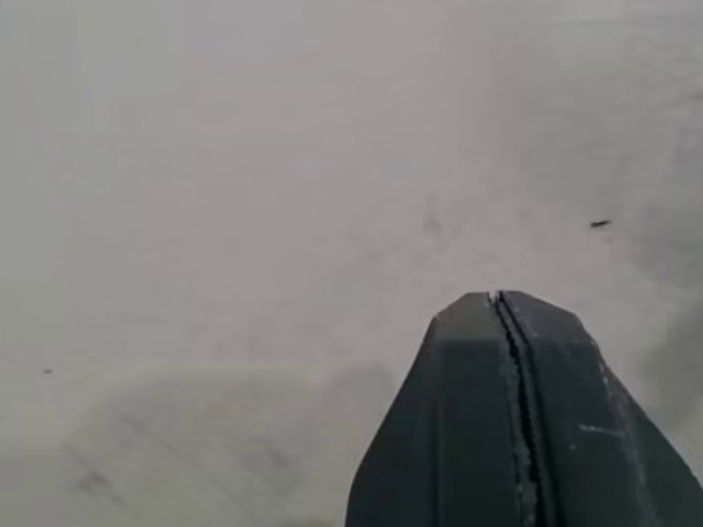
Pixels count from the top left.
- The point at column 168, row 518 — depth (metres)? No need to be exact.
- About 0.14 metres from the camera.
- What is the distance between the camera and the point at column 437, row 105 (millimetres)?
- Depth: 220 millimetres.
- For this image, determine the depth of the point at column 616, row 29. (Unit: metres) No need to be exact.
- It's about 0.23 metres away.
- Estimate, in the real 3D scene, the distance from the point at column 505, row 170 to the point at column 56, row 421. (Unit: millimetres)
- Best guess: 120 millimetres.
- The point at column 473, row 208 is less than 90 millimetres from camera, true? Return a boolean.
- False
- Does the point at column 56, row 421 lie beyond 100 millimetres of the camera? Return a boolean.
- True
